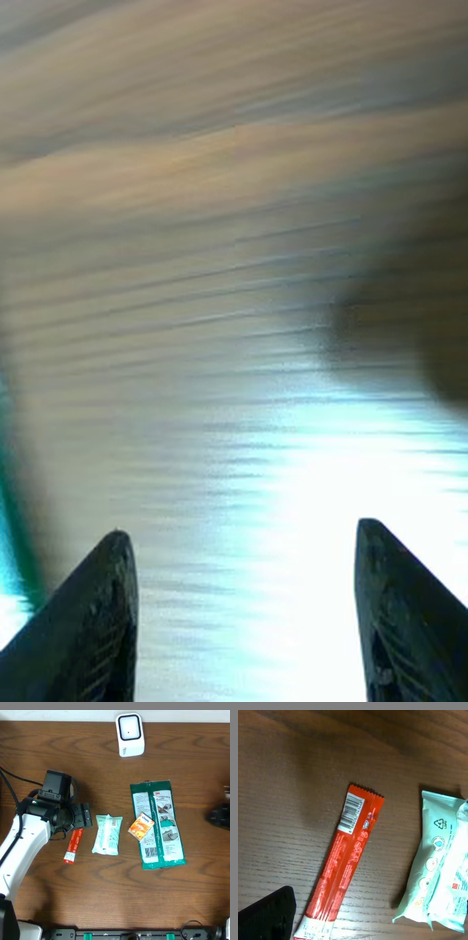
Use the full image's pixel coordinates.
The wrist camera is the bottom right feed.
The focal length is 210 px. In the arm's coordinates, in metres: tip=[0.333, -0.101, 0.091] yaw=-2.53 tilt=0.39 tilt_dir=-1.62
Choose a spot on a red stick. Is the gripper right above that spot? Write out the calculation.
Red stick: pixel (344, 863)
Spot straight below the gripper: (353, 848)
Gap right in the picture ≈ -0.008 m
Gap up in the picture ≈ -0.014 m
Picture right, in the arm's axes = (cos(yaw), sin(yaw)) = (cos(-2.53), sin(-2.53)) = (-0.819, -0.574)
Picture up, in the arm's axes = (-sin(yaw), cos(yaw)) = (0.574, -0.819)
Move = gap right × picture right + gap up × picture up = -0.008 × (-0.819, -0.574) + (-0.014) × (0.574, -0.819) = (-0.001, 0.016) m
New position = tip + move = (0.333, -0.101) + (-0.001, 0.016) = (0.332, -0.085) m
Length of the move = √((-0.001)² + 0.016²) = 0.016 m
Lined up (within 0.02 m)? 0.016 < 0.02, so yes
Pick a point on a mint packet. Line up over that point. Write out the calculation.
Mint packet: pixel (449, 866)
Spot straight below the gripper: (353, 848)
Gap right in the picture ≈ 0.087 m
Gap up in the picture ≈ -0.019 m
Picture right, in the arm's axes = (cos(yaw), sin(yaw)) = (cos(-2.53), sin(-2.53)) = (-0.819, -0.574)
Picture up, in the arm's axes = (-sin(yaw), cos(yaw)) = (0.574, -0.819)
Move = gap right × picture right + gap up × picture up = 0.087 × (-0.819, -0.574) + (-0.019) × (0.574, -0.819) = (-0.082, -0.034) m
New position = tip + move = (0.333, -0.101) + (-0.082, -0.034) = (0.251, -0.135) m
Length of the move = √((-0.082)² + (-0.034)²) = 0.089 m
Lined up before the move (within 0.02 m)? 0.089 ≥ 0.02, so no
